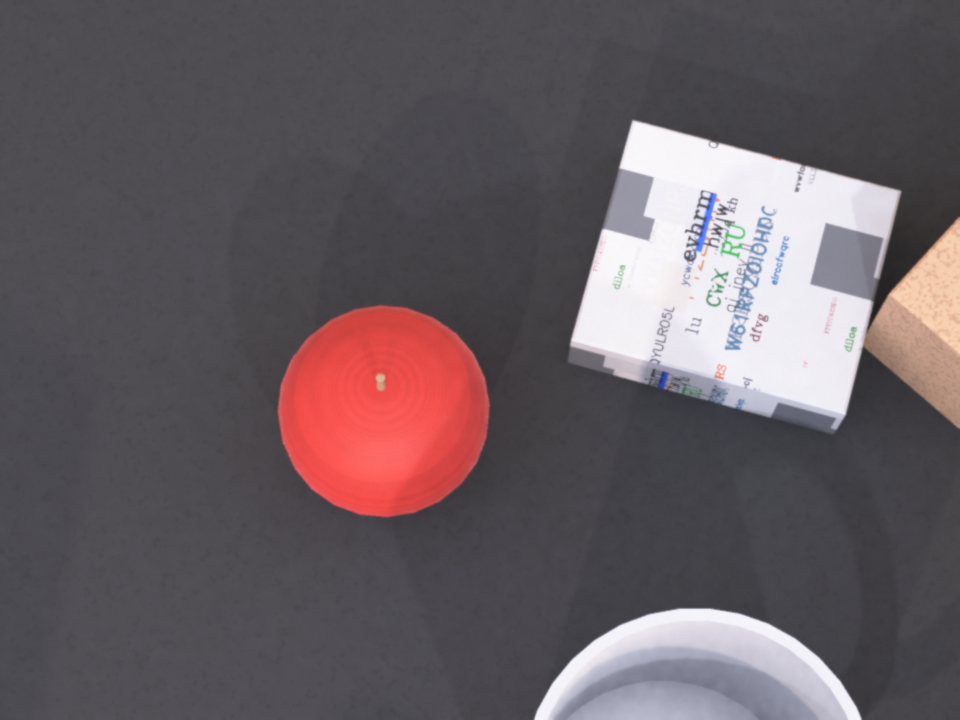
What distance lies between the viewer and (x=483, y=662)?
2.482 ft

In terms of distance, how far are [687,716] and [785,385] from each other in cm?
10.1

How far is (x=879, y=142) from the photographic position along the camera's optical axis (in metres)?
0.800

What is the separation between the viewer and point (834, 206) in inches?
30.16

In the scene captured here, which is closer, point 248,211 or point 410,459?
point 410,459

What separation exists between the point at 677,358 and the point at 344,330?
99 mm

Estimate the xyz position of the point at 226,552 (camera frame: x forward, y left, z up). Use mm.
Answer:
(764, 75, -57)

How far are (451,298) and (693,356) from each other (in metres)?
0.080

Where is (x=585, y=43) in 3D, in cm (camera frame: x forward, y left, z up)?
(80.7, -3.3, 9.9)

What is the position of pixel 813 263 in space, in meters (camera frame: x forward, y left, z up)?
(0.761, -0.099, 0.029)

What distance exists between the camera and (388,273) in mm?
787

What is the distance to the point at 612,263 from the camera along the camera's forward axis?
2.496 feet

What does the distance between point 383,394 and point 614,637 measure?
4.46 inches

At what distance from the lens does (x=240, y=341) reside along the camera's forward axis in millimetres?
781

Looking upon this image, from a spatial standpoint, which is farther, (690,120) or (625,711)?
(690,120)

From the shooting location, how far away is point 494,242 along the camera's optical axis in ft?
2.593

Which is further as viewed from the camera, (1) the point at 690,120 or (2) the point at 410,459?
(1) the point at 690,120

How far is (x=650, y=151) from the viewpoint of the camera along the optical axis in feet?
2.526

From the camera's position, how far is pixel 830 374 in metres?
0.752

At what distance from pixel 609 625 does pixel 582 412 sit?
65 millimetres

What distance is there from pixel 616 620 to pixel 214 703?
0.121 meters
